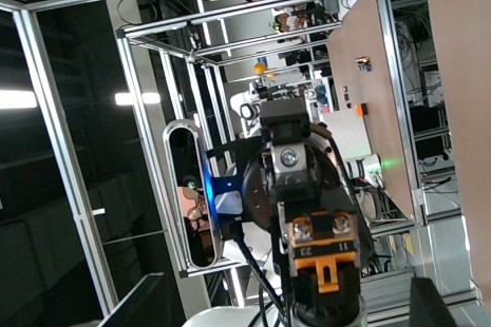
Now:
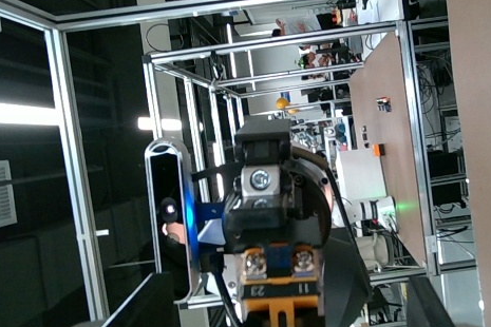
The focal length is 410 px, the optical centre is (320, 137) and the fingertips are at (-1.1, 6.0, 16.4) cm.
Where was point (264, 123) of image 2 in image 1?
[282, 105]
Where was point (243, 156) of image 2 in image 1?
[268, 136]
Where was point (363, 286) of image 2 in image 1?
[367, 242]
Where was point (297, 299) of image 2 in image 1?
[338, 255]
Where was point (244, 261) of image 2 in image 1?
[292, 228]
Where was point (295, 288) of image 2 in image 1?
[336, 247]
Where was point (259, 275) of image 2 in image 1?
[306, 239]
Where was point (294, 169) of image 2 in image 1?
[309, 143]
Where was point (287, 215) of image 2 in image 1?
[319, 187]
